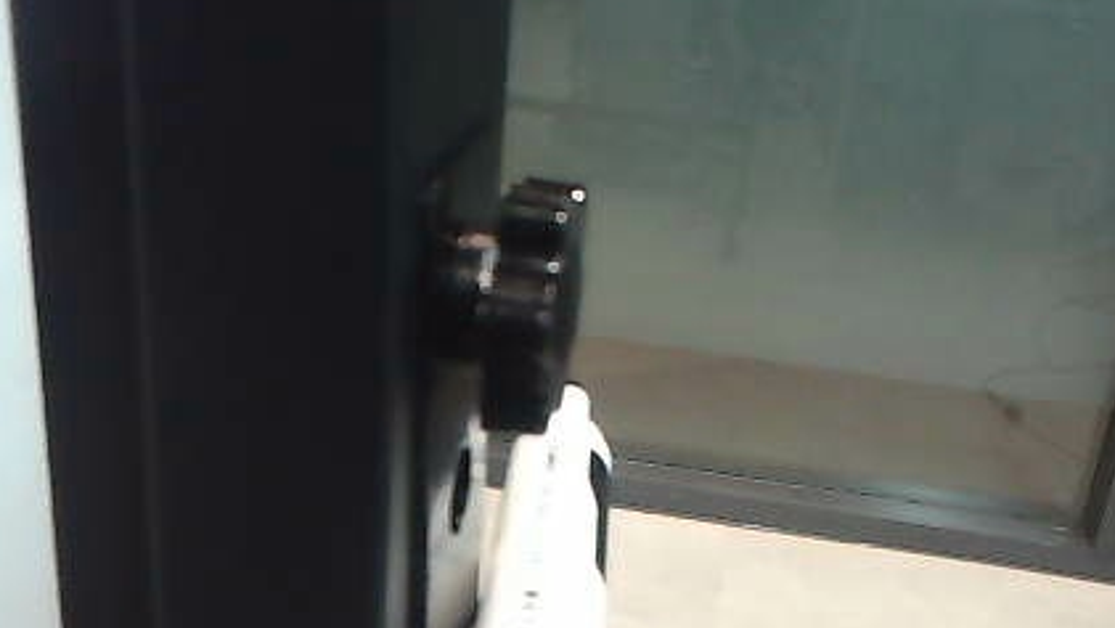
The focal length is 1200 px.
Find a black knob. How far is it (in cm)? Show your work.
Pixel: (512, 279)
Endpoints: (503, 430), (513, 190)
Span in pixels = √((513 - 503)² + (430 - 190)²) = 240 px
Real span ≈ 2.1 cm
Distance from the camera = focal length × real span / span in pixels = 1200 × 2.1 / 240 = 10.5 cm
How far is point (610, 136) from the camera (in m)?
1.68
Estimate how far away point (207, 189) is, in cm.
9.1
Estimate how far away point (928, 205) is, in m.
1.69
